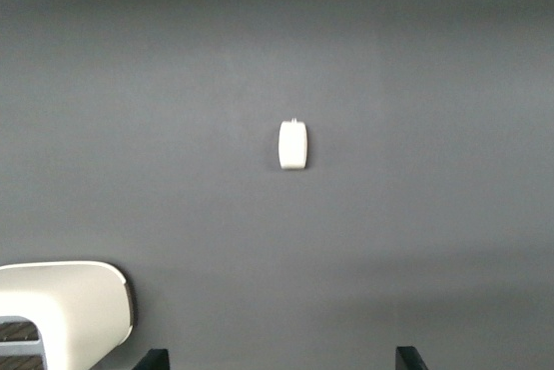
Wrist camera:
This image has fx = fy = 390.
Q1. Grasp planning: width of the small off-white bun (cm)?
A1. Roughly 4.1 cm.

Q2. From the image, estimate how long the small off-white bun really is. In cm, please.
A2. Roughly 6.9 cm.

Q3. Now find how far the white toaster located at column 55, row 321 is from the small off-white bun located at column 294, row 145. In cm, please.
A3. Roughly 35.9 cm.

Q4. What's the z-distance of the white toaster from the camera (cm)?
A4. Roughly 43.6 cm.

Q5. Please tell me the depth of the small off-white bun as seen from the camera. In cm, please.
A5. Roughly 52.9 cm.

